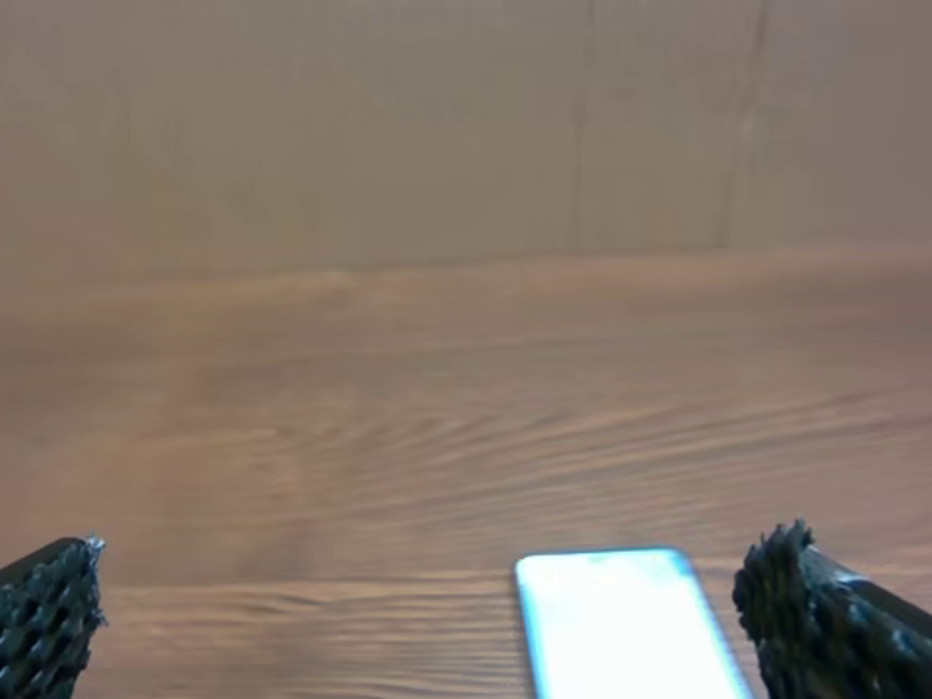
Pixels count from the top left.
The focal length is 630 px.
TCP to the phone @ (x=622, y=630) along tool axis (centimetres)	11.6
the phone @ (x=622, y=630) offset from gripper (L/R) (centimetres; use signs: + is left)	-9.4
